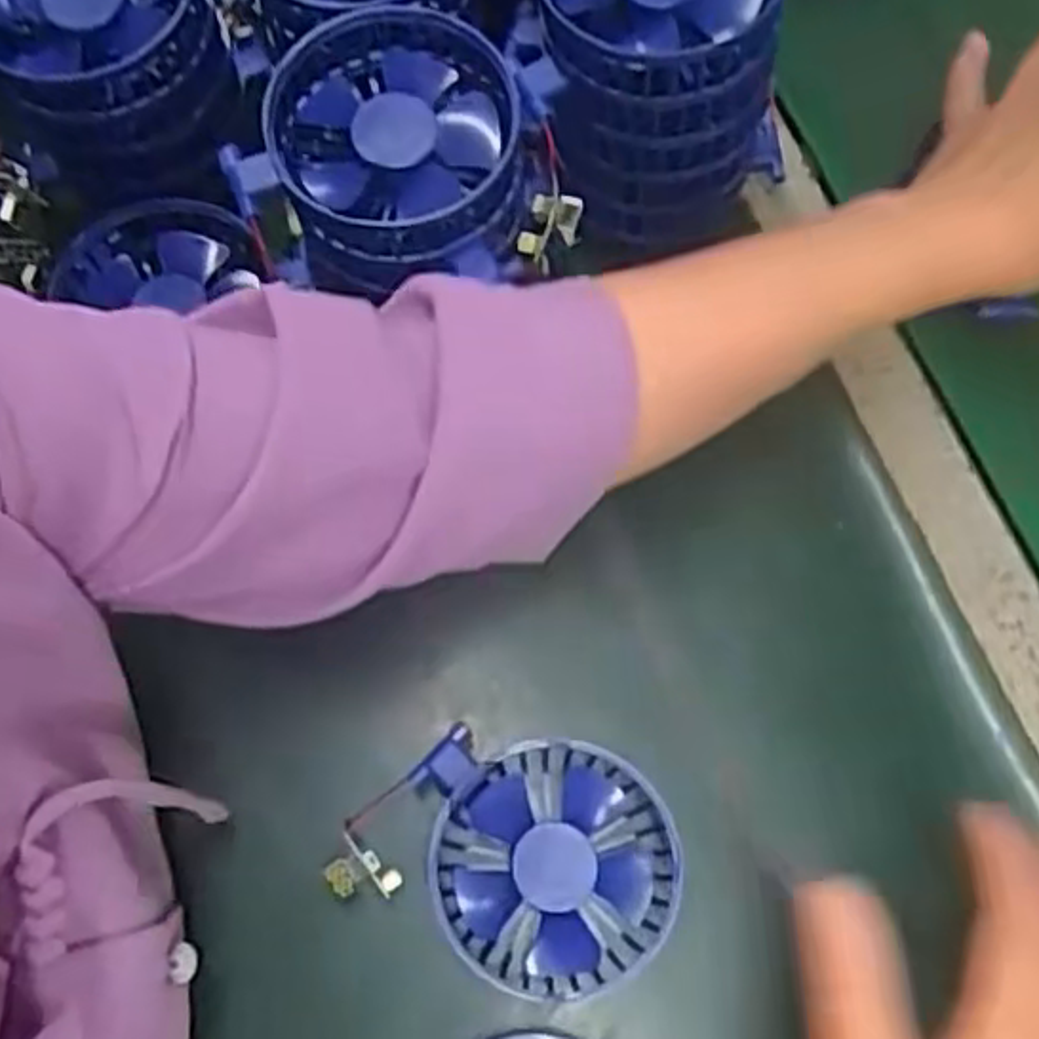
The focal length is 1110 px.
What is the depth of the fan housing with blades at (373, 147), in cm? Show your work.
Edge pixels: (223, 168), (522, 168)
Real span ≈ 11.2 cm
Span in pixels = 522 − 223 = 299 px
Distance from the camera = focal length × real span ÷ span in pixels = 1110 × 11.2 ÷ 299 = 41.6 cm
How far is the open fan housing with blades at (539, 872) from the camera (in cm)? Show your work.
Edge pixels: (554, 740), (556, 1005)
Real span ≈ 10.0 cm
Span in pixels = √((556 − 554)² + (1005 − 740)²) = 265 px
Distance from the camera = focal length × real span ÷ span in pixels = 1110 × 10.0 ÷ 265 = 41.9 cm
